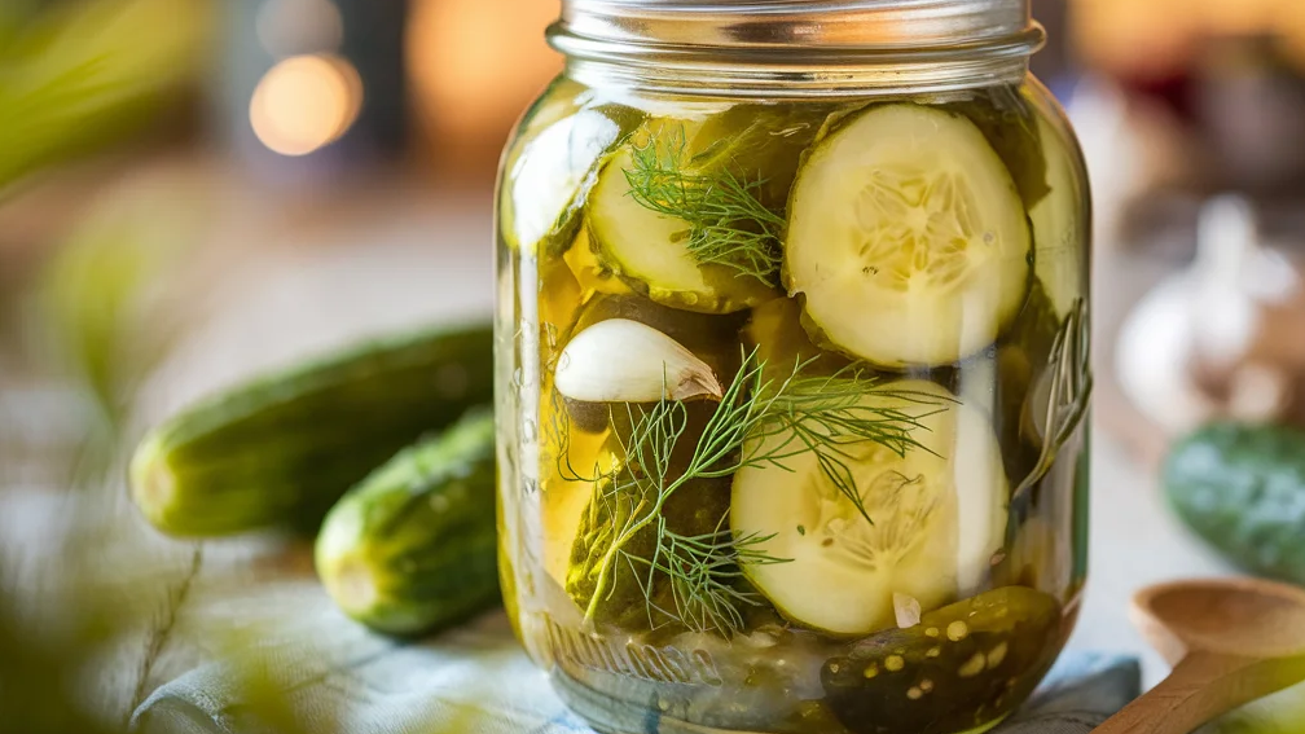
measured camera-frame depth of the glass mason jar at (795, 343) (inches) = 14.0
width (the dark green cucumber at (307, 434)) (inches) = 1.1
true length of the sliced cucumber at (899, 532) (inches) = 1.6
